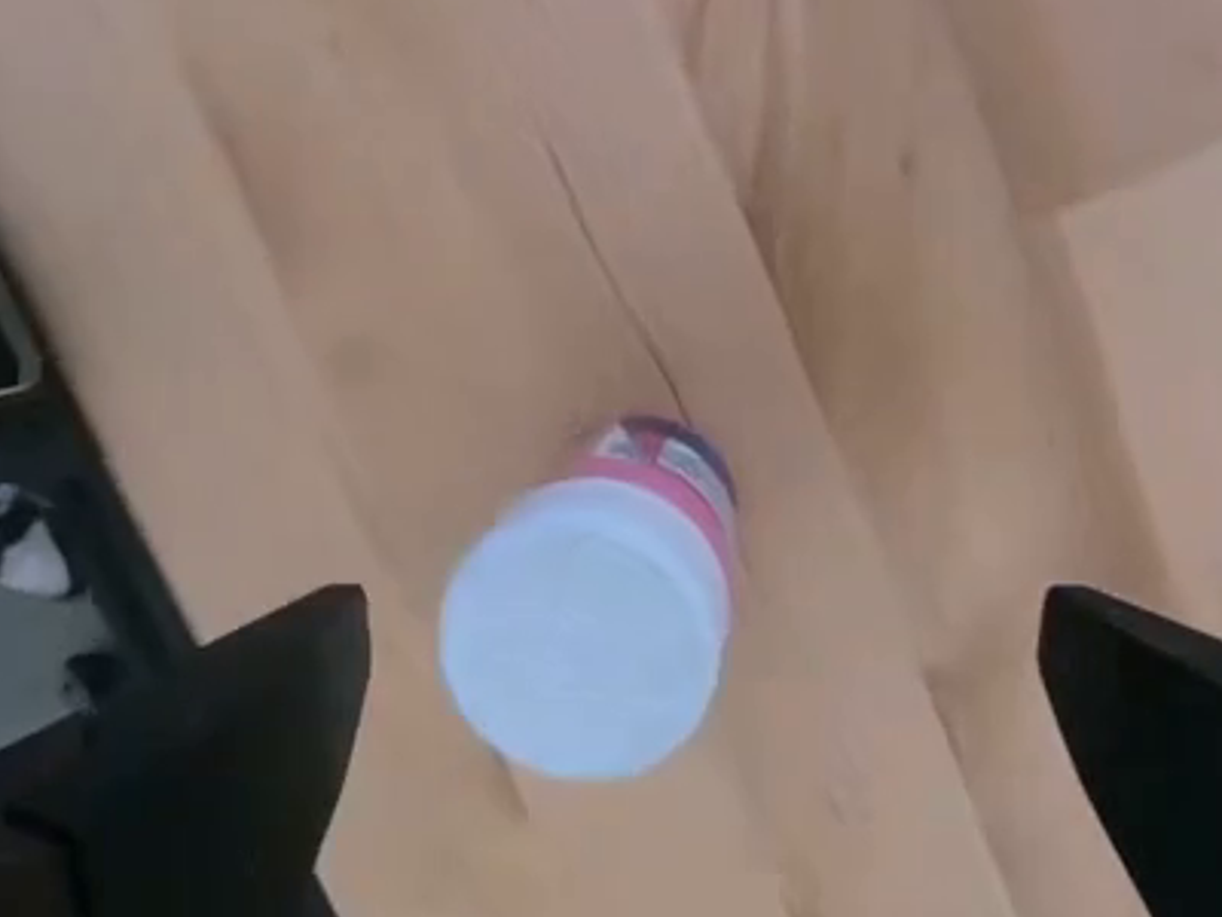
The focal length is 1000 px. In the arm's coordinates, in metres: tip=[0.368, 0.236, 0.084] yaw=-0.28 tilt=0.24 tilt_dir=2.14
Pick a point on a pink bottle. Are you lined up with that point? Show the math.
Pink bottle: pixel (591, 622)
Going straight down, the gripper lands at: (735, 543)
Offset right in the image ≈ -0.017 m
Offset up in the image ≈ -0.006 m
Image right, in the arm's axes = (cos(yaw), sin(yaw)) = (cos(-0.28), sin(-0.28)) = (0.961, -0.276)
Image up, in the arm's axes = (-sin(yaw), cos(yaw)) = (0.276, 0.961)
Move = offset right × image right + offset up × image up = -0.017 × (0.961, -0.276) + (-0.006) × (0.276, 0.961) = (-0.018, -0.001) m
Goal = tip + move = (0.368, 0.236) + (-0.018, -0.001) = (0.350, 0.235) m
Length of the move = √((-0.018)² + (-0.001)²) = 0.018 m
Lined up (within 0.02 m)? 0.018 < 0.02, so yes
